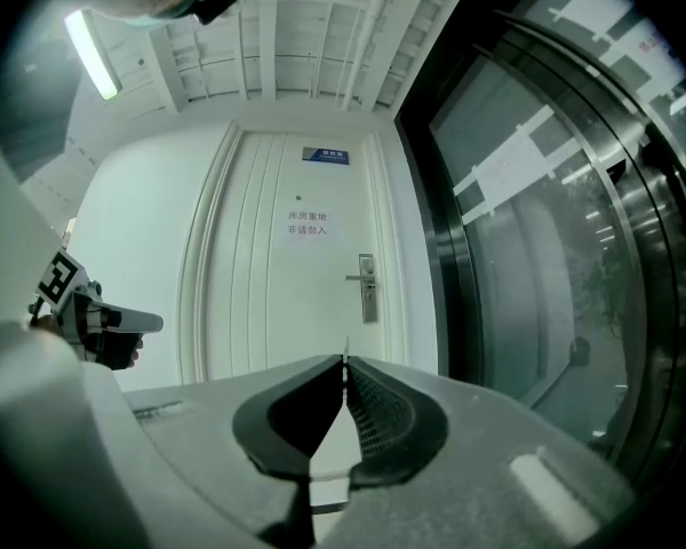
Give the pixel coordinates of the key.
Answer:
[345,350]

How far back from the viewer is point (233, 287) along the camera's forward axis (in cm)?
68.7

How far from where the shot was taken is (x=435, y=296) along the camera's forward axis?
0.828 meters

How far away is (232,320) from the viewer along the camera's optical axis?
0.663 metres

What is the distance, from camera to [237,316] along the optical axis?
671mm

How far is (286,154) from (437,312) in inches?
47.44

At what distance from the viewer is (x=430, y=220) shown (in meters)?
0.845

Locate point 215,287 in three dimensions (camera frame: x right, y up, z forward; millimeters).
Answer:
(-564, -63, 667)

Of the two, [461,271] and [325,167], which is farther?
[325,167]

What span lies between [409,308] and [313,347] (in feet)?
1.569

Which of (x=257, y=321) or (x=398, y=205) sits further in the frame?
(x=398, y=205)

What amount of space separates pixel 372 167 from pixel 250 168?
69.8cm

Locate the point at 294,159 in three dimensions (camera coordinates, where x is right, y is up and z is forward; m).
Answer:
(-0.281, 0.655, 0.854)

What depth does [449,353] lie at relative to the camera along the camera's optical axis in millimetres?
717

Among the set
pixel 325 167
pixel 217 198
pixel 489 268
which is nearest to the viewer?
pixel 489 268

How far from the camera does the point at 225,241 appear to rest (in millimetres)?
709

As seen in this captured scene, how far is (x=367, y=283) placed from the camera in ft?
2.656

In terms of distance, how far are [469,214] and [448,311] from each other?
1.629 feet
